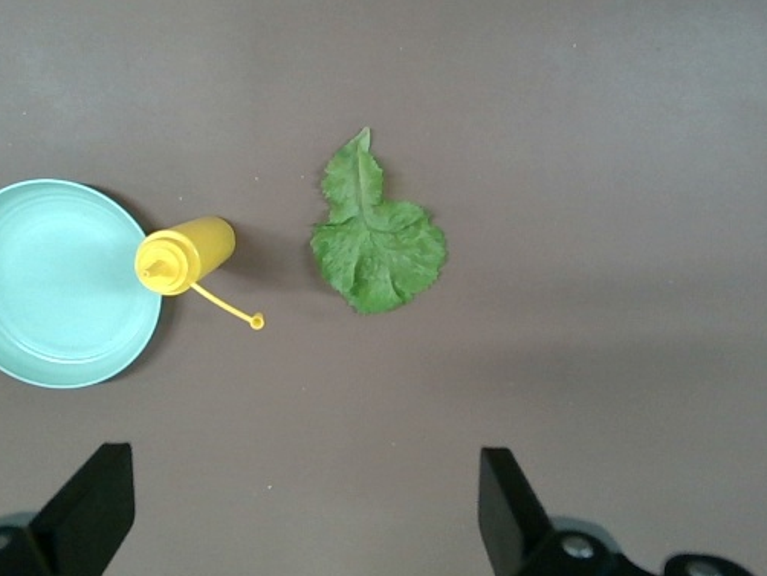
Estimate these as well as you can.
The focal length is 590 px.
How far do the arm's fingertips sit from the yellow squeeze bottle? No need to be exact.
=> 28 centimeters.
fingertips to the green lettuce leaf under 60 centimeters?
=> Yes.
